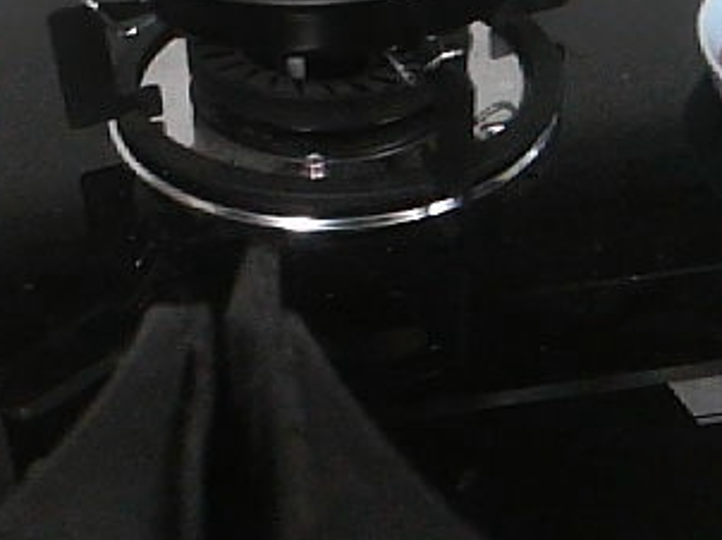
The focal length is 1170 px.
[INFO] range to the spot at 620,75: 47.8 cm
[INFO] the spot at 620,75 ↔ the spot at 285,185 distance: 15.8 cm
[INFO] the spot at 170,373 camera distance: 10.3 cm
